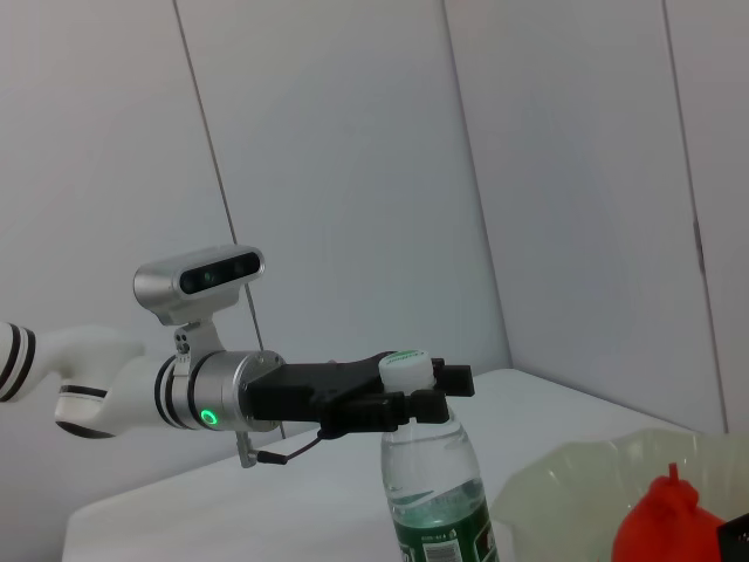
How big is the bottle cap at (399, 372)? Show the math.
True size: about 3.3 cm
Edges: (380, 376), (432, 368)
Apparent size = sqrt((432 - 380)^2 + (376 - 368)^2) = 53 px
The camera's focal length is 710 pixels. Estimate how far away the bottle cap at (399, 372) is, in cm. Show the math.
Depth = focal length * true size / apparent size = 710 * 3.3 / 53 = 44.2 cm
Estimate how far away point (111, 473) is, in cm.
83.8
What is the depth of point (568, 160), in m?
0.78
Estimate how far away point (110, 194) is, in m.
0.82
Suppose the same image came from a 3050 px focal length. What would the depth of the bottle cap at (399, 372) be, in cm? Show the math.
Depth = focal length * true size / apparent size = 3050 * 3.3 / 53 = 189.9 cm
